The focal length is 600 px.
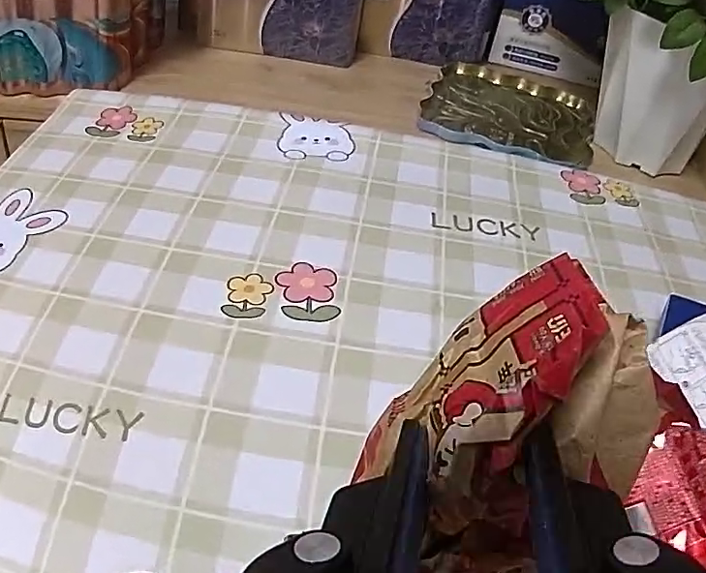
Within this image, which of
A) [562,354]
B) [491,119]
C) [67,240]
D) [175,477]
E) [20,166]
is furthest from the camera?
[491,119]

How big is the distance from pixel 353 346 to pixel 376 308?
0.121 ft

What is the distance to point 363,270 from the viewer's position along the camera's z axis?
1.390ft

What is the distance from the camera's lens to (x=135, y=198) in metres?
0.46

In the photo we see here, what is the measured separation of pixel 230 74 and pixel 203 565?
0.59 m

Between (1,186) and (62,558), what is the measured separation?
33.4 centimetres

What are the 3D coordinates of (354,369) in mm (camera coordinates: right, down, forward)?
(1, 50, 361)

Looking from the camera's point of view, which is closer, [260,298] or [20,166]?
[260,298]

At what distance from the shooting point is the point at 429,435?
107 millimetres

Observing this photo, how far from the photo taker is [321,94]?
0.68 m

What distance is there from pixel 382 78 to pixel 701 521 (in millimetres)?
634

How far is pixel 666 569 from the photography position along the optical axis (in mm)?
66

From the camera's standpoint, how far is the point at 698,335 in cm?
32.1

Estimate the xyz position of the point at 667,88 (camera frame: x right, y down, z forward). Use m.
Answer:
(0.327, -0.215, 0.545)

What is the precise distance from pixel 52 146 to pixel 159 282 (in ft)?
0.72

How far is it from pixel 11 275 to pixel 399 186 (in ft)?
1.06

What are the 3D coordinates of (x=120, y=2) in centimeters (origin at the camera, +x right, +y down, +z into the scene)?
(-27.5, -31.0, 58.1)

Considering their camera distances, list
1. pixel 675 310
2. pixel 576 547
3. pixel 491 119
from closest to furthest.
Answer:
pixel 576 547 < pixel 675 310 < pixel 491 119

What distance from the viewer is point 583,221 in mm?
501

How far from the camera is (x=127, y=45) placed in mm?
634

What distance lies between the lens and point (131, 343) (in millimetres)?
355

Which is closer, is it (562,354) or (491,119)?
(562,354)

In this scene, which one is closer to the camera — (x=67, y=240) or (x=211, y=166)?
(x=67, y=240)
